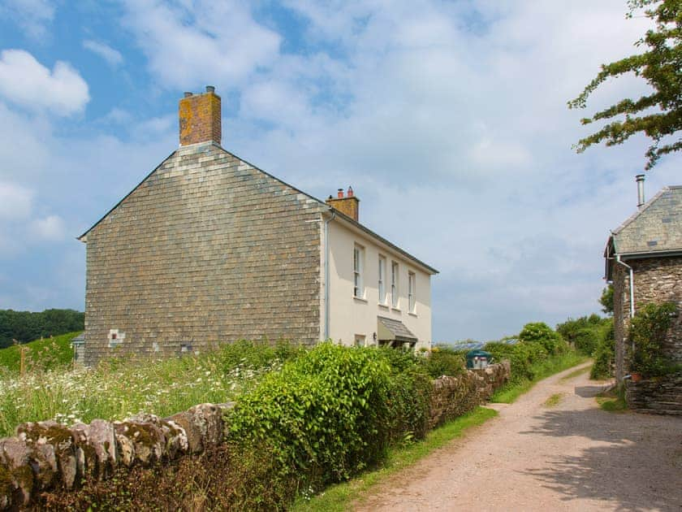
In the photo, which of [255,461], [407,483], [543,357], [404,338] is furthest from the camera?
[543,357]

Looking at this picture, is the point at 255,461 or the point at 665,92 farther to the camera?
the point at 665,92

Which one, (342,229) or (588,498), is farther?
(342,229)

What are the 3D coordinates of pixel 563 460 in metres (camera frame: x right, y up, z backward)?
(3.83, -3.53, -10.32)

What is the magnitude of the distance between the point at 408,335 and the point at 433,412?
31.5ft

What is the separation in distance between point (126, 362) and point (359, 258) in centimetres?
801

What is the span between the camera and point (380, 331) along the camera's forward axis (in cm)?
2058

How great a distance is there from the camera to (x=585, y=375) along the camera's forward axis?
94.1 ft

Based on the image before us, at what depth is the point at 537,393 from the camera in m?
21.9

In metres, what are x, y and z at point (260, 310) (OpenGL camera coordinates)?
(-2.35, -1.57, -17.42)

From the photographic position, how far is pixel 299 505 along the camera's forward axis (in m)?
7.43

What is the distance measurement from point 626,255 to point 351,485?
1235 centimetres

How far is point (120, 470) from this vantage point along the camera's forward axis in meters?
5.45

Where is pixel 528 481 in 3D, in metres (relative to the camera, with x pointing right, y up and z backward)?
(2.75, -3.31, -8.79)

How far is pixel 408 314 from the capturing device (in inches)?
951

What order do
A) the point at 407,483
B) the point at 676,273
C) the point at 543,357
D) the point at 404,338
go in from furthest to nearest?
the point at 543,357
the point at 404,338
the point at 676,273
the point at 407,483

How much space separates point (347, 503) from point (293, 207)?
10793mm

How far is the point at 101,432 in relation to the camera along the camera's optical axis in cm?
543

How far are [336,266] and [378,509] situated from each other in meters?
10.4

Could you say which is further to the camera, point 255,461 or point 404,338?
point 404,338

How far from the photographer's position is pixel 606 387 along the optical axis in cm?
2208

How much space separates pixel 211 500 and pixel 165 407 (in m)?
1.81

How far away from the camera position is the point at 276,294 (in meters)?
17.2
